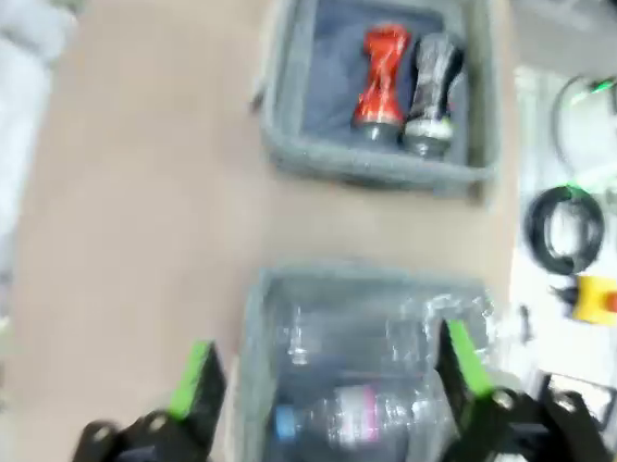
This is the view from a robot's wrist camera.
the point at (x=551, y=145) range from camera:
23 inches
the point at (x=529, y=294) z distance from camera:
22 inches
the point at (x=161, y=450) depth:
3 inches
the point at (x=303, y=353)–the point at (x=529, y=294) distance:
16 inches
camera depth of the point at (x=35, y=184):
16 inches
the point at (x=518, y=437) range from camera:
3 inches
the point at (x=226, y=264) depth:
16 inches
